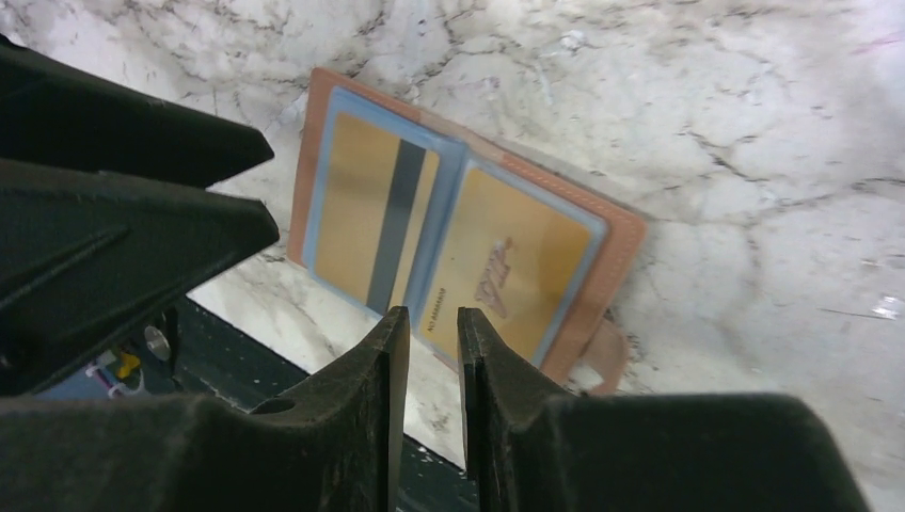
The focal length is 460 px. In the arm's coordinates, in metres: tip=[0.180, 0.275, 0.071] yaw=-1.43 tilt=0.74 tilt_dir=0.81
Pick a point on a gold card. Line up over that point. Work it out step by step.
Gold card: pixel (517, 244)
Where the gripper would land: (495, 272)
Gap right in the image: about 0.009 m
Gap up in the image: about 0.013 m
Image right, in the arm's axes = (cos(yaw), sin(yaw)) = (cos(-1.43), sin(-1.43)) = (0.140, -0.990)
Image up, in the arm's axes = (-sin(yaw), cos(yaw)) = (0.990, 0.140)
Move = gap right * image right + gap up * image up = 0.009 * (0.140, -0.990) + 0.013 * (0.990, 0.140) = (0.014, -0.007) m
Goal = tip + move = (0.180, 0.275) + (0.014, -0.007) = (0.194, 0.268) m
Distance to move = sqrt(0.014^2 + (-0.007)^2) = 0.016 m
Lined up to begin with (within 0.02 m)? 0.016 < 0.02, so yes
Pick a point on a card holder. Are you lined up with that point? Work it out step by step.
Card holder: pixel (438, 226)
Where the gripper would land: (495, 272)
Gap right in the image: about -0.026 m
Gap up in the image: about 0.016 m
Image right, in the arm's axes = (cos(yaw), sin(yaw)) = (cos(-1.43), sin(-1.43)) = (0.140, -0.990)
Image up, in the arm's axes = (-sin(yaw), cos(yaw)) = (0.990, 0.140)
Move = gap right * image right + gap up * image up = -0.026 * (0.140, -0.990) + 0.016 * (0.990, 0.140) = (0.012, 0.028) m
Goal = tip + move = (0.180, 0.275) + (0.012, 0.028) = (0.192, 0.303) m
Distance to move = sqrt(0.012^2 + 0.028^2) = 0.030 m
Lined up (within 0.02 m)? 0.030 >= 0.02, so no
